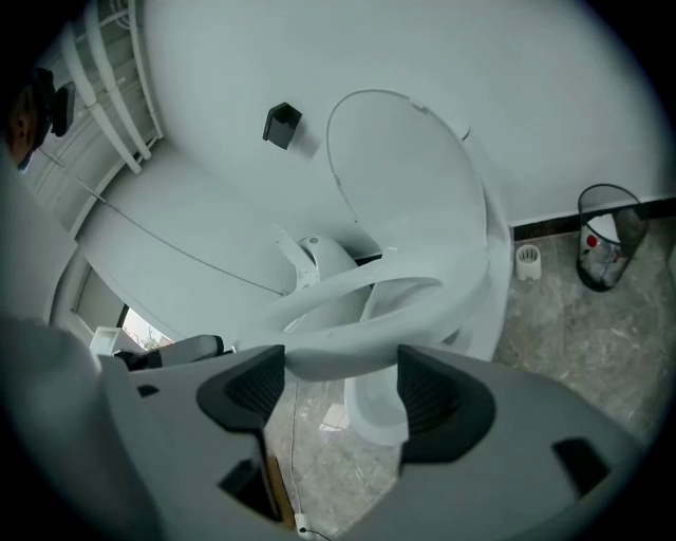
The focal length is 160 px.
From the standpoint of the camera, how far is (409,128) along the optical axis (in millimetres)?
220

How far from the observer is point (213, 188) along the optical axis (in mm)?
1227

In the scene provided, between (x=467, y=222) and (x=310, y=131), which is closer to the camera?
(x=467, y=222)

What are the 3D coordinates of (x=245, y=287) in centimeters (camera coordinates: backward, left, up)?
(-136.2, 85.6, -17.1)

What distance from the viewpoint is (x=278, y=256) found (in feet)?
5.009

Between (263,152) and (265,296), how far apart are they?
1194 millimetres

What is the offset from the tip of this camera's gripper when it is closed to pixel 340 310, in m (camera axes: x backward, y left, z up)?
(-0.786, -0.025, -0.179)

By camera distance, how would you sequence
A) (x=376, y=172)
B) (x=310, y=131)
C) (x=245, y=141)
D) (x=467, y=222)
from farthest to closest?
(x=245, y=141) > (x=310, y=131) > (x=376, y=172) > (x=467, y=222)

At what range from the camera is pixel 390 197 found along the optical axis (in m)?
0.367

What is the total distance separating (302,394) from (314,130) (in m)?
1.612

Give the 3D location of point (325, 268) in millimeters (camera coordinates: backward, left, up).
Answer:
(-856, 63, 3)

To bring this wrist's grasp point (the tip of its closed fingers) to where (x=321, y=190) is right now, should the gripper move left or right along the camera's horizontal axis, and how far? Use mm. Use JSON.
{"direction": "left", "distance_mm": 86}

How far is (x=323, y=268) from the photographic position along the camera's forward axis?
0.852 meters

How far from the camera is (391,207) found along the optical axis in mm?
388

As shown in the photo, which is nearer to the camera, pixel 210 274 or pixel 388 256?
pixel 388 256

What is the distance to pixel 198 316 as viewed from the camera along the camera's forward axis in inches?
44.27

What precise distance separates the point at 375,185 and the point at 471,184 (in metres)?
0.219

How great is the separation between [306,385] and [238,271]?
3.744 feet

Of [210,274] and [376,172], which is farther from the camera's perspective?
[210,274]

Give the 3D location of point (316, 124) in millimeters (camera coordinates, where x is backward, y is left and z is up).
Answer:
(-523, 87, 604)

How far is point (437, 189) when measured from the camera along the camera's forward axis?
27.3 centimetres

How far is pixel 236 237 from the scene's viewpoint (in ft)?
4.387

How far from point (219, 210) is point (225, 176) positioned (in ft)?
1.053

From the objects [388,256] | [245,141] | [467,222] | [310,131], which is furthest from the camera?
[245,141]

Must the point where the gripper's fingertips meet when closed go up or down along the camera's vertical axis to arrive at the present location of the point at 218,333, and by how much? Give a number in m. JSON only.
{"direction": "down", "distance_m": 0.529}

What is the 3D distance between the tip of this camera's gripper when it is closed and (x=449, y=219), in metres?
0.355

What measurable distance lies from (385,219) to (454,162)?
232 millimetres
